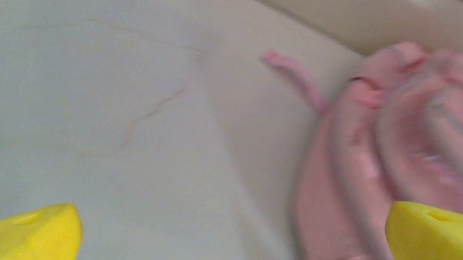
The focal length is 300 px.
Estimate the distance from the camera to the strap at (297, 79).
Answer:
39.4 cm.
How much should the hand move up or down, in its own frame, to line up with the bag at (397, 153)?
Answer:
Down by 6.9 cm.
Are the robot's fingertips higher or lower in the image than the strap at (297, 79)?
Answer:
Lower.
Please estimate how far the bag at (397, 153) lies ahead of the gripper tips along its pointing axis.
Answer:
13.6 cm.
